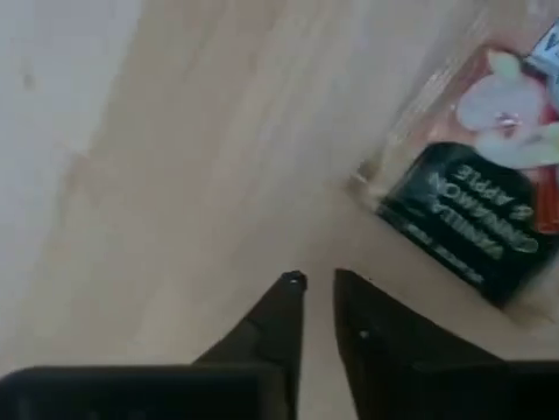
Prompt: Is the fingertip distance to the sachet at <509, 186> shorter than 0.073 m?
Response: yes

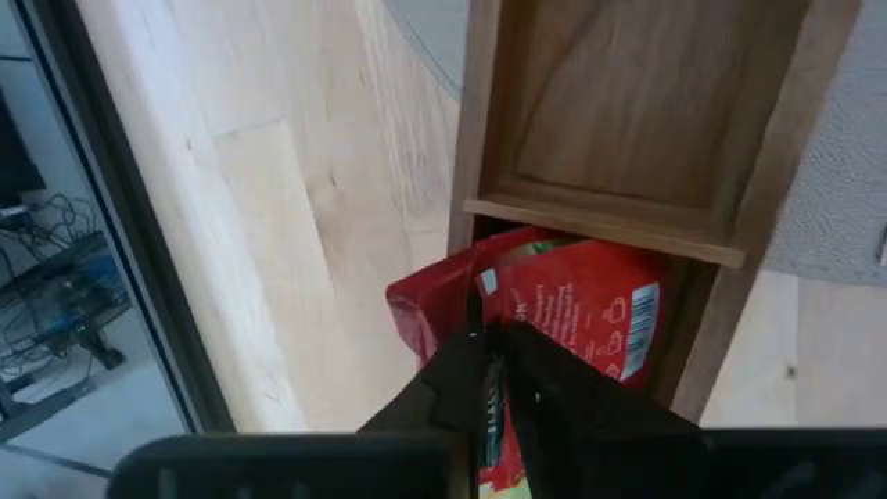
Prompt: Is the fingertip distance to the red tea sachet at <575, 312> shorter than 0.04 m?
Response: yes

